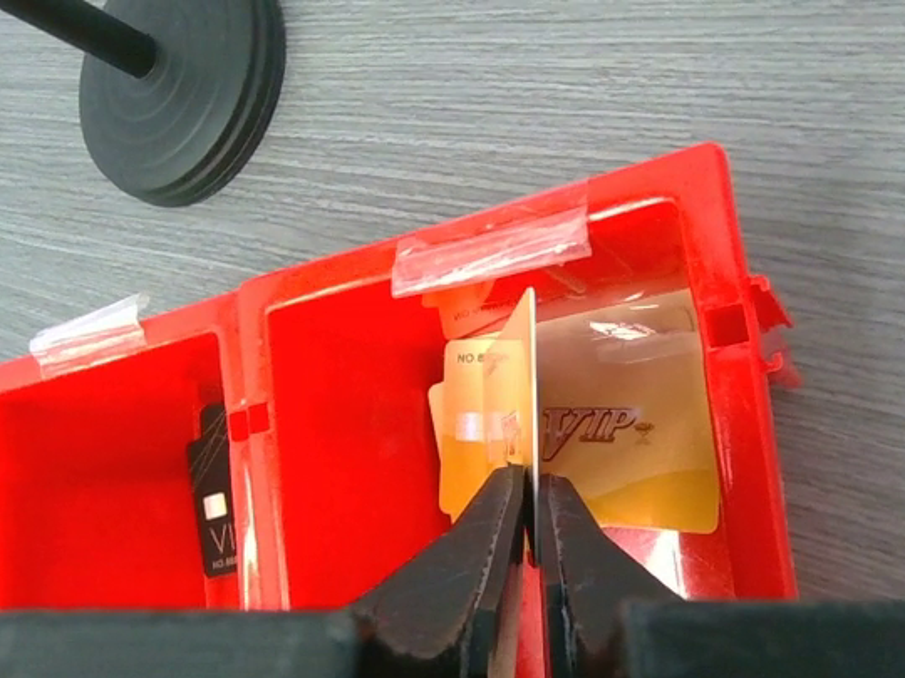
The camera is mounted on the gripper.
### Is the fingertip distance to the black card located at (208, 451) shorter than 300 mm?
Yes

